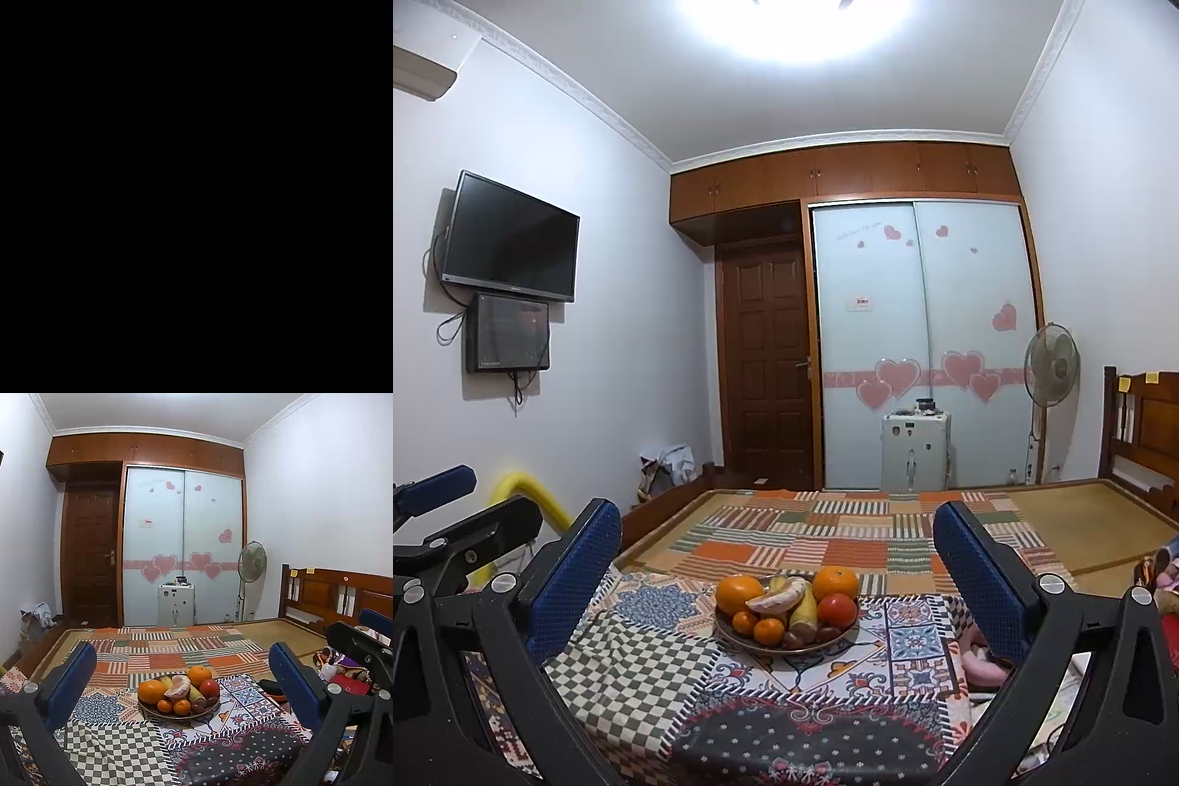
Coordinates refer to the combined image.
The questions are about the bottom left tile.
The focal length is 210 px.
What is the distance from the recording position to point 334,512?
1253 mm

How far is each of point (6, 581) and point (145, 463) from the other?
195.5 cm

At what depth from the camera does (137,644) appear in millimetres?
1237

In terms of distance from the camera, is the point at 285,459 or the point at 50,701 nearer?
the point at 50,701

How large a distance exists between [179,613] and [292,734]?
1.79 m

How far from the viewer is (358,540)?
108.6 centimetres

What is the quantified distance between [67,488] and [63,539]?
0.79 meters

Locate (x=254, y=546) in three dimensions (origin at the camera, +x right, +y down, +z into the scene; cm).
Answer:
(59.9, -44.0, 207.4)

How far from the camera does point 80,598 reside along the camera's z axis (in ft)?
8.70

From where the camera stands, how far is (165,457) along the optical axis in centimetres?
213.9

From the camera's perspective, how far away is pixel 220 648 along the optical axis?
4.045 feet

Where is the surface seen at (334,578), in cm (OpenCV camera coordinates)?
(102.9, -7.6, 130.4)

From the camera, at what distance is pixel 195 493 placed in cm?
234.2

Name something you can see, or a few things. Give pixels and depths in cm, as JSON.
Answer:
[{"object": "fruit plate", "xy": [179, 713], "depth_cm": 38.4}, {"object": "patchwork cloth", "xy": [115, 755], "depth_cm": 26.2}, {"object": "red fruit", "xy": [209, 687], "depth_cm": 44.6}]

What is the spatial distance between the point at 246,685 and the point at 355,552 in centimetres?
123.5

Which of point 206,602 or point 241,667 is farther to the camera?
point 206,602

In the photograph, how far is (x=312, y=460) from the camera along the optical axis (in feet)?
4.42

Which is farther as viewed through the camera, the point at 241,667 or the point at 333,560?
the point at 333,560
